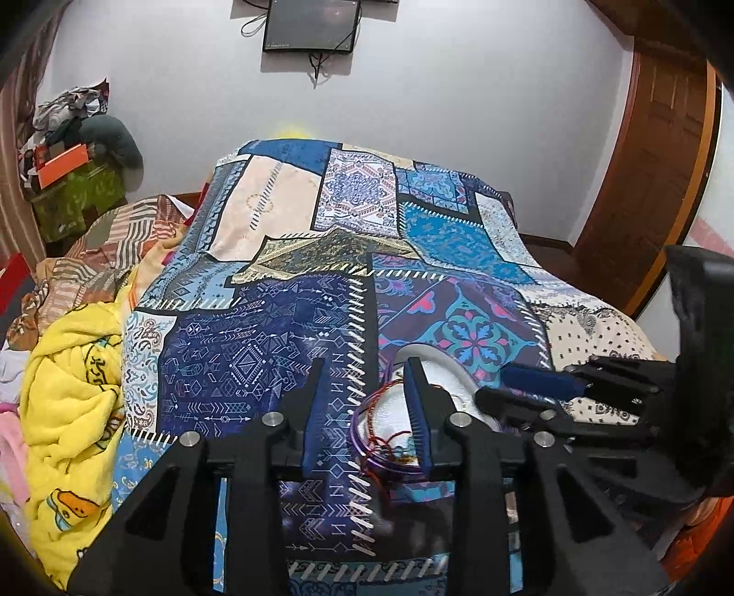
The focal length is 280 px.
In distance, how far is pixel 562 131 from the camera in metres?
1.25

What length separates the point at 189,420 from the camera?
0.609 ft

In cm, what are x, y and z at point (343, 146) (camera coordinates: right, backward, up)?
(-6.6, -68.4, 40.2)

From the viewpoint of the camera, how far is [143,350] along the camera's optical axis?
0.22 meters

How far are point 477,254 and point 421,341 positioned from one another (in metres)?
0.35

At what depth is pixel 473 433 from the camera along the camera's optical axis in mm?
70

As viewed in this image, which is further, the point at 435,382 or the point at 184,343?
the point at 184,343

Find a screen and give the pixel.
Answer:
(312, 23)

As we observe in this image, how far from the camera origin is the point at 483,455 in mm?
61

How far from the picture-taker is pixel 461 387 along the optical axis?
196 mm

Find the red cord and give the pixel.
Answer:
(383, 390)

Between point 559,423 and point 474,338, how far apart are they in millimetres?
160

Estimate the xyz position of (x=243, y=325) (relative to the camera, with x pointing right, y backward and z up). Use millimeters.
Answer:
(-114, -239, -28)

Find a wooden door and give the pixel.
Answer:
[642,174]

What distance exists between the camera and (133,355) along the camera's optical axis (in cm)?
21.9

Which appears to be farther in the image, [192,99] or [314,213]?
[192,99]

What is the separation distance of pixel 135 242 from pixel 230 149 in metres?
0.80

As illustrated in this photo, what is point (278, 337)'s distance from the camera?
8.60 inches

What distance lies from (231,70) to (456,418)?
1499mm

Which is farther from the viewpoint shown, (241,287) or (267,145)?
(267,145)

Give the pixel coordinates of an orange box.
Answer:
(62, 165)
